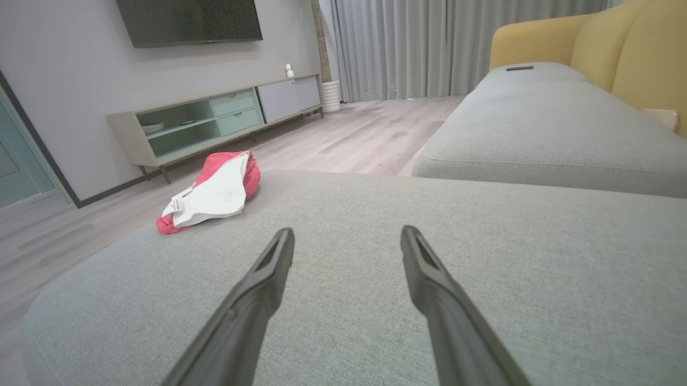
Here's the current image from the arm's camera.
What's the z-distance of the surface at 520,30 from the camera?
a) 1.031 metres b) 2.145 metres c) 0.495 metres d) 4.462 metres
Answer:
b
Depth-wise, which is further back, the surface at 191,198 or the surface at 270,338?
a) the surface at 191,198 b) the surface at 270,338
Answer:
a
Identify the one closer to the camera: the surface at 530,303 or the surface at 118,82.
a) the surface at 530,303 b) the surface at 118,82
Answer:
a
